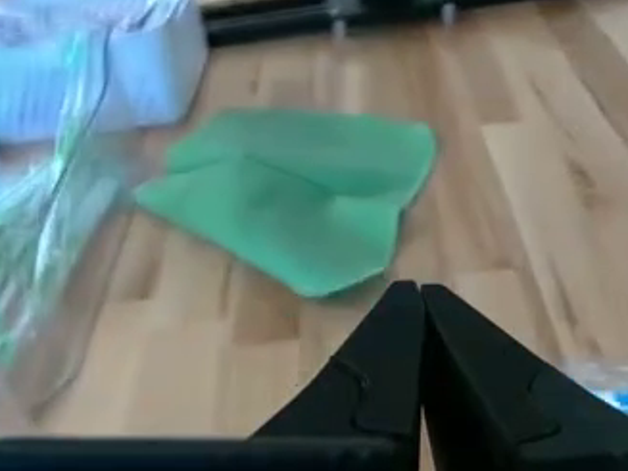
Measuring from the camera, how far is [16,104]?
517 mm

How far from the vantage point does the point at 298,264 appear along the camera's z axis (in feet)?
1.20

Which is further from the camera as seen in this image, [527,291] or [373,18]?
[373,18]

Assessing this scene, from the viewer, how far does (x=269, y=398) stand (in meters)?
0.32

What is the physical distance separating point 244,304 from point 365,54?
300 millimetres

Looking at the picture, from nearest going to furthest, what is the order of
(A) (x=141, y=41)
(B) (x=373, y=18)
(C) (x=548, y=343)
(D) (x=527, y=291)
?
(C) (x=548, y=343)
(D) (x=527, y=291)
(A) (x=141, y=41)
(B) (x=373, y=18)

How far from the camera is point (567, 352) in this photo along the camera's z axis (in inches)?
11.86

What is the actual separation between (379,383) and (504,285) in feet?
0.95

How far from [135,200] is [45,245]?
0.249 ft

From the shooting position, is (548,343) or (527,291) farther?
(527,291)

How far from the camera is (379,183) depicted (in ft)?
1.37

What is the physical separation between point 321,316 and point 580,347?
138 mm

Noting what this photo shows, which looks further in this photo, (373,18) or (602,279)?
(373,18)

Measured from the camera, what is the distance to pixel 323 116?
49.1 cm

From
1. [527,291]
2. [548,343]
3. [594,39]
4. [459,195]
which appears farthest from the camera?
[594,39]

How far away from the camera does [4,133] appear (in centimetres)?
54.1

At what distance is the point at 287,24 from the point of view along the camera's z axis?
0.61 meters

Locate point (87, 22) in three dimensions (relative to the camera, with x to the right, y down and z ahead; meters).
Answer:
(-0.204, -0.194, 0.572)

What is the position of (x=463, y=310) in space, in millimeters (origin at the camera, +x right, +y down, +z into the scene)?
(23, 11, 92)

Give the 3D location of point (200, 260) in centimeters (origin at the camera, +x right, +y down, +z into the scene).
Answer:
(-7.1, 1.6, 40.3)

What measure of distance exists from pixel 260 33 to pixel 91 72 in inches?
7.97

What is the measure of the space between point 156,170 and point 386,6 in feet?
0.91

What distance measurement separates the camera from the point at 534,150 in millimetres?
420
